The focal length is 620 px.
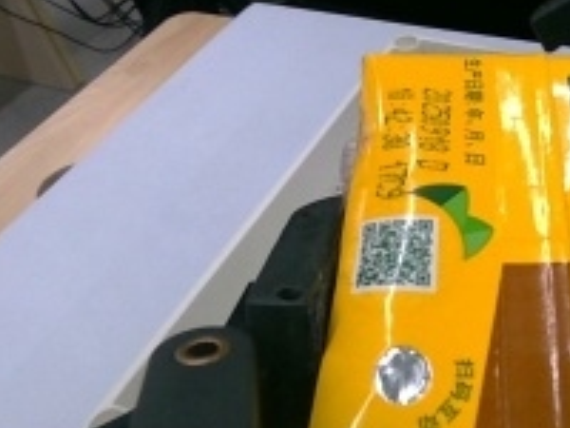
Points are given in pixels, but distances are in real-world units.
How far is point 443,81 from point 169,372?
59mm

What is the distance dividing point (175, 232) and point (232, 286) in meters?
0.14

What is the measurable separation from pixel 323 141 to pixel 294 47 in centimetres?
24.1

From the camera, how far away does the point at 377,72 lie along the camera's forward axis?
0.332ft

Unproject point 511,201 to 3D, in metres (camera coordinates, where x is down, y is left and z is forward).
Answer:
(-0.002, -0.031, 0.082)

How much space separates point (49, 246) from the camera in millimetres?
451

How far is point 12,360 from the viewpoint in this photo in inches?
15.46

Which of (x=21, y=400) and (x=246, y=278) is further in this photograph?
(x=21, y=400)

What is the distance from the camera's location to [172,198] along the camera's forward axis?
0.46m

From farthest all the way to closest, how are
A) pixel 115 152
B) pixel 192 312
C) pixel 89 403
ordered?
pixel 115 152
pixel 89 403
pixel 192 312

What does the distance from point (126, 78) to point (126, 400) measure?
0.41m

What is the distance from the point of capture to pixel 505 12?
1.06m

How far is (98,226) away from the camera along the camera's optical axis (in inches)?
17.85

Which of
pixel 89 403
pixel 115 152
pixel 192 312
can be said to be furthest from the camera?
pixel 115 152

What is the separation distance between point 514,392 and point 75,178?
0.46 m

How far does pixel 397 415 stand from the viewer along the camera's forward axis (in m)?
0.07

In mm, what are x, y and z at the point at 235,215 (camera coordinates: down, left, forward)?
(1, 31, 431)

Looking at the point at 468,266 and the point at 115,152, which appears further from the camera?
the point at 115,152

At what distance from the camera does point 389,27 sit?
0.55 metres

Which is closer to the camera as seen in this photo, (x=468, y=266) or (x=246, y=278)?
(x=468, y=266)

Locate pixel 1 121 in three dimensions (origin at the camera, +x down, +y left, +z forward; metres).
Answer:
(-0.236, 0.702, 1.738)

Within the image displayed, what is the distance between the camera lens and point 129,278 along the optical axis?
0.41 m

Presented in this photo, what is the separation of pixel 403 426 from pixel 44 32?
1.76m
